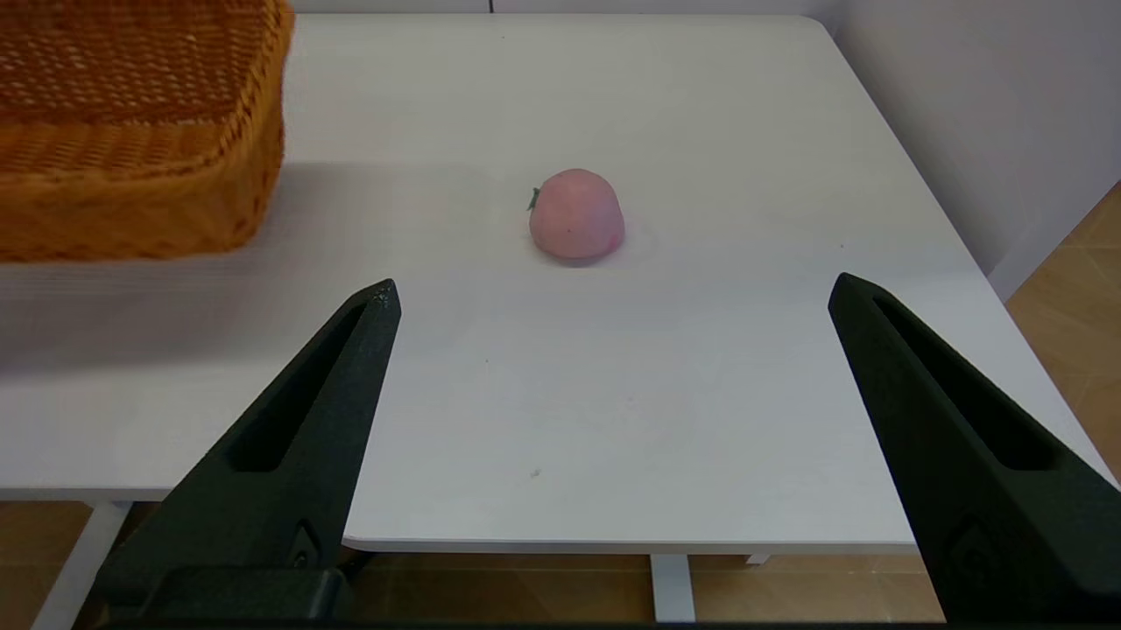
1. Find the true width of the peach at 575,213. Answer in inches. Answer in JSON.
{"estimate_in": 2.7}
2. Guess how far the peach at 575,213 is from the lens. Answer in inches. Answer in JSON.
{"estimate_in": 15.2}
